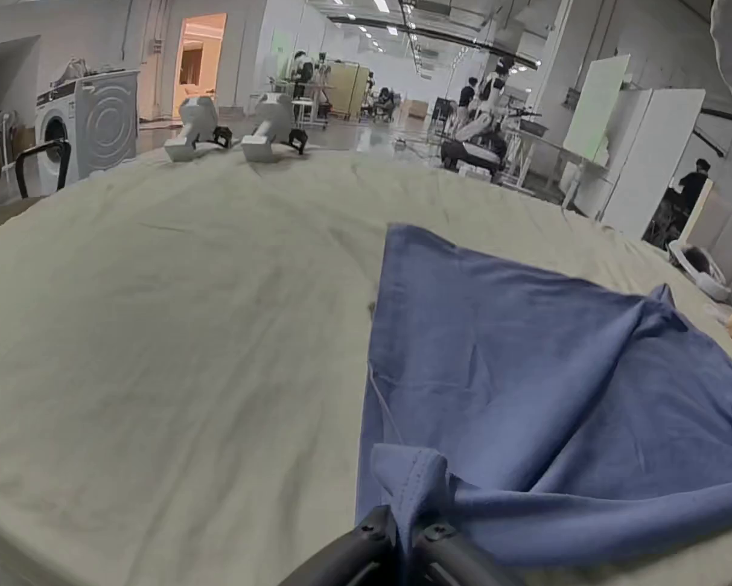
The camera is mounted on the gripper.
Depth comparison of the surface at [304, 250] and the surface at [282, 363]: the farther is the surface at [304, 250].
Comparing how far the surface at [168, 417] and the surface at [565, 182] are from the camera, the nearer is the surface at [168, 417].
The surface at [565, 182] and the surface at [304, 250] are 518 cm apart.
